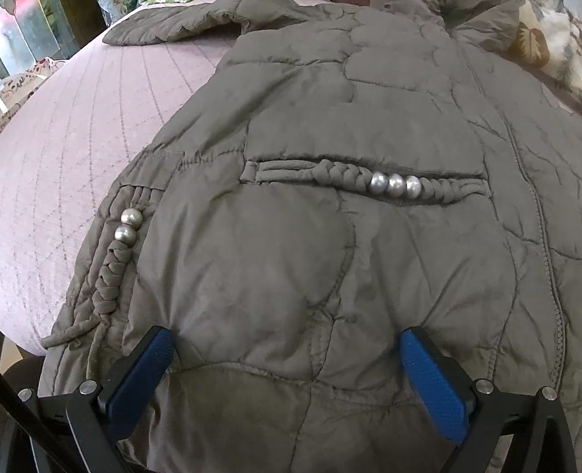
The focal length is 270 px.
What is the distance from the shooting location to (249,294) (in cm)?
9.7

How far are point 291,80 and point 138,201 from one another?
0.398 ft

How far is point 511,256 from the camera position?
10.6 centimetres

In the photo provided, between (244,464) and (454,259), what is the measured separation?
125 millimetres

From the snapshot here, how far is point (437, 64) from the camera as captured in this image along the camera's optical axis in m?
0.221

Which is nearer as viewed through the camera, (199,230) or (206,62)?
(199,230)

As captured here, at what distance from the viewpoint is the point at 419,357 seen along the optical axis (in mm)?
80

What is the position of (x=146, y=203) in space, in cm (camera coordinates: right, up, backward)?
(-7.3, 1.7, -12.2)

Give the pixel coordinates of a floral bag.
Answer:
[5, 98]

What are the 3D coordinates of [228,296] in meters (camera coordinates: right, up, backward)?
(-0.023, -0.022, -0.098)

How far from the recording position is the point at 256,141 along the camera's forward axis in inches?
5.04

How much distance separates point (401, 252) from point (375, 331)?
3.6 centimetres

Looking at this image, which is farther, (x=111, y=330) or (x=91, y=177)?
(x=91, y=177)

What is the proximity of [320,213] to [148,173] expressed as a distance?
94mm

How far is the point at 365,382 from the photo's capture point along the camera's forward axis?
0.286ft

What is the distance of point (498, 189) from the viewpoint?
0.413ft

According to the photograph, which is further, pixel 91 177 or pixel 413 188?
pixel 91 177

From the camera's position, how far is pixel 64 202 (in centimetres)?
15.3
